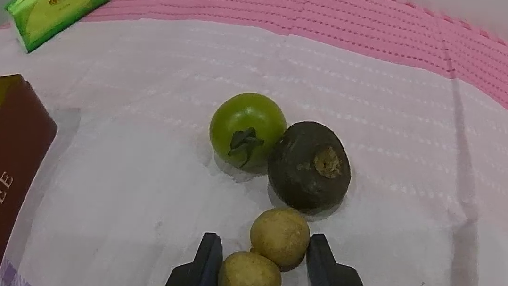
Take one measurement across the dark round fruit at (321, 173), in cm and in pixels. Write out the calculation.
Actual size ≈ 4.0 cm
Opposite edges: (273, 148), (348, 187)
Size in pixels = √((348 - 273)² + (187 - 148)²) = 85 px
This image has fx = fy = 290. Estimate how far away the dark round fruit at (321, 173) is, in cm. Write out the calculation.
Depth = focal length × actual size / size in pixels = 290 × 4.0 / 85 = 13.6 cm
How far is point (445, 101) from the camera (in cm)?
18.4
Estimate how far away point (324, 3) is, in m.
0.266
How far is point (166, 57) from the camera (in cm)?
21.4
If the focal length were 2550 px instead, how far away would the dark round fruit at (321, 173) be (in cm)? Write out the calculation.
Depth = focal length × actual size / size in pixels = 2550 × 4.0 / 85 = 120.0 cm
